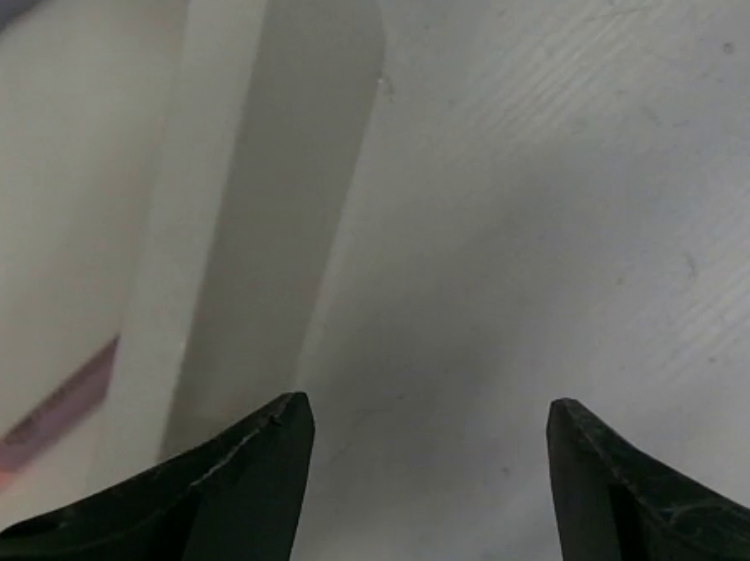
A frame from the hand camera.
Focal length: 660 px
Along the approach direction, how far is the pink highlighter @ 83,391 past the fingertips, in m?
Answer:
roughly 0.042 m
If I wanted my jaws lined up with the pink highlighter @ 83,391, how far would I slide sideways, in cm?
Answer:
11.7 cm left
